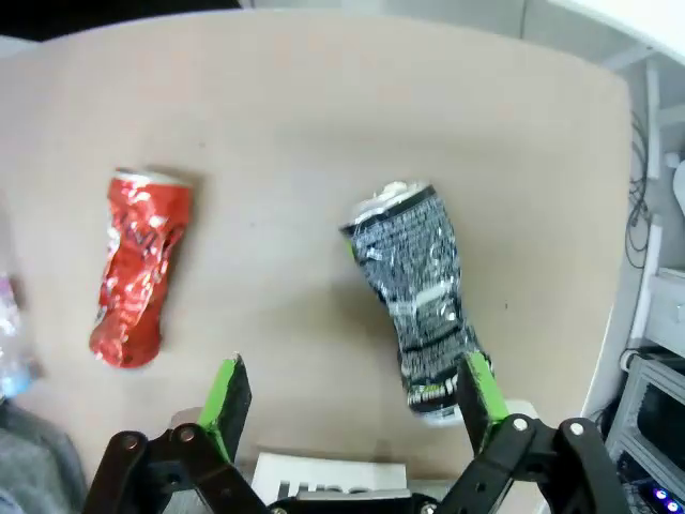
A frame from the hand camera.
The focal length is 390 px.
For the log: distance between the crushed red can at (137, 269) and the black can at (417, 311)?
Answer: They're about 0.166 metres apart.
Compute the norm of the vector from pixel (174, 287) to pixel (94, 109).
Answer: approx 0.151 metres
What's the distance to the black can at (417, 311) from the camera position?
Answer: Its depth is about 0.206 metres.
